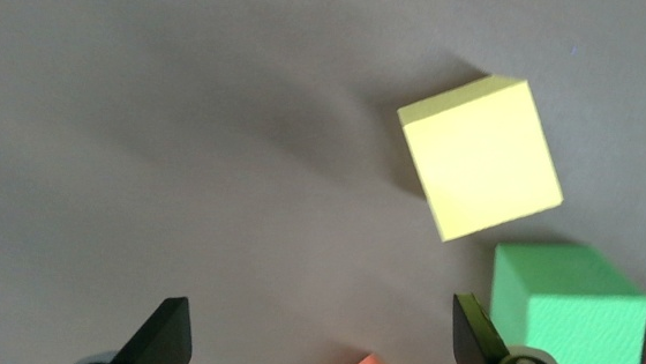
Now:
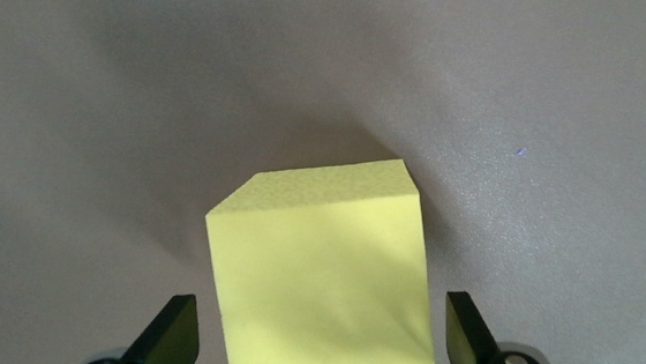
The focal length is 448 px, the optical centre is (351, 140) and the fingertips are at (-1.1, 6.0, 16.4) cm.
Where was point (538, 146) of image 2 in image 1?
[586, 45]
